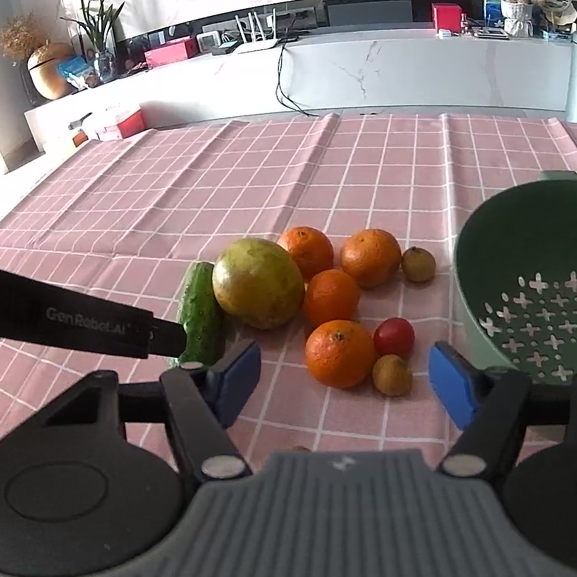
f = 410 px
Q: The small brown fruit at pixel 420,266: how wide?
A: 3 centimeters wide.
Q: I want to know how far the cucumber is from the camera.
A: Estimated at 30 centimeters.
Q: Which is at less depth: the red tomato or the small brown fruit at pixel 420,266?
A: the red tomato
